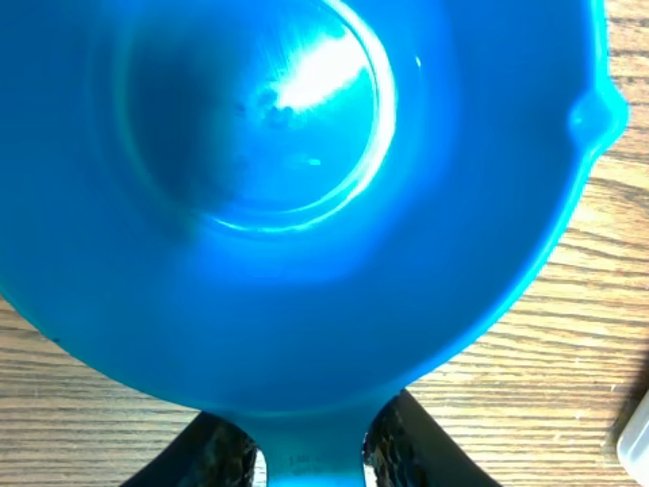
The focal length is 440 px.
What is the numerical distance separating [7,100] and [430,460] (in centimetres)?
8.5

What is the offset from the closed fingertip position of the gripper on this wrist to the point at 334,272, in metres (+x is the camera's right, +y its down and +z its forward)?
(0.004, -0.028, 0.003)

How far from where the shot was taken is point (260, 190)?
0.102 metres

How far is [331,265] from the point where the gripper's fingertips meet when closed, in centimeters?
3.0

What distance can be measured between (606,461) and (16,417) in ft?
0.637

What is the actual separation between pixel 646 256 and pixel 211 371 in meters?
0.128

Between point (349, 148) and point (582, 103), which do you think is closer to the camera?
point (582, 103)

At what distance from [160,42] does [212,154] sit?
25mm

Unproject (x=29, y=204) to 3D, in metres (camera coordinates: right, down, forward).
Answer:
(-0.048, -0.006, 0.071)

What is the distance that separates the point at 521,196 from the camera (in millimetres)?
75

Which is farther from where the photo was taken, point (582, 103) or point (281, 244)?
point (281, 244)

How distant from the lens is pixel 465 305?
0.075 m

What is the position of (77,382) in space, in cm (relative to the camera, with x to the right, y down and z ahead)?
(-6.6, 3.7, 11.6)

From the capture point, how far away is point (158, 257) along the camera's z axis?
89 mm

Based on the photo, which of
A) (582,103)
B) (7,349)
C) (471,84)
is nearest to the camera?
(582,103)

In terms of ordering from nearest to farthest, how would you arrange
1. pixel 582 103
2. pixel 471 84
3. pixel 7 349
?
pixel 582 103 < pixel 471 84 < pixel 7 349

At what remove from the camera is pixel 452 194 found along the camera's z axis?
89mm

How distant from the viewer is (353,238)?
0.102m

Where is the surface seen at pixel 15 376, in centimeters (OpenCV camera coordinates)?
(-8.1, 3.5, 11.3)

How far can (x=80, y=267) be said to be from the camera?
7.4 centimetres

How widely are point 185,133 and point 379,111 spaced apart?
0.143 ft

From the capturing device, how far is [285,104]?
0.097 metres

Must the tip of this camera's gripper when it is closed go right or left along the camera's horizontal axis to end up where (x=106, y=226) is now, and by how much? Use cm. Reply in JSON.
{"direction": "left", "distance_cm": 4.0}

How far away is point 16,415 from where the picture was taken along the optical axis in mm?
117

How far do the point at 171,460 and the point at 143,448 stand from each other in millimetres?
80

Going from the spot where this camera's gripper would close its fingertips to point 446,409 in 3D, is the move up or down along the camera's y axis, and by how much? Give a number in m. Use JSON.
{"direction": "down", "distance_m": 0.019}
